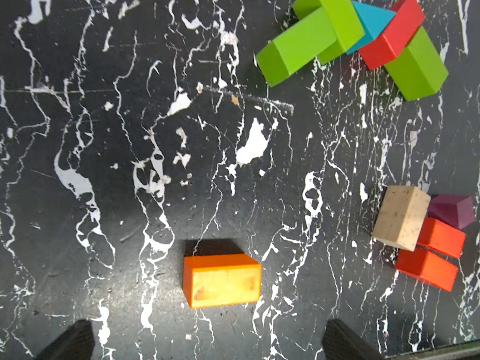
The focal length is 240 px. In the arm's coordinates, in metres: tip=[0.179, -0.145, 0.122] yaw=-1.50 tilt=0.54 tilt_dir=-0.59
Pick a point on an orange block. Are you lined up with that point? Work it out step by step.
Orange block: pixel (222, 281)
Where the gripper would land: (163, 256)
Offset right in the picture ~ 0.039 m
Offset up in the picture ~ -0.014 m
Picture right, in the arm's axes = (cos(yaw), sin(yaw)) = (cos(-1.50), sin(-1.50)) = (0.071, -0.997)
Picture up, in the arm's axes = (-sin(yaw), cos(yaw)) = (0.997, 0.071)
Move = offset right * picture right + offset up * picture up = 0.039 * (0.071, -0.997) + (-0.014) * (0.997, 0.071) = (-0.011, -0.040) m
Target = tip + move = (0.179, -0.145) + (-0.011, -0.040) = (0.168, -0.185) m
Distance to move = sqrt((-0.011)**2 + (-0.040)**2) = 0.041 m
Lined up (within 0.02 m)? 0.041 >= 0.02, so no
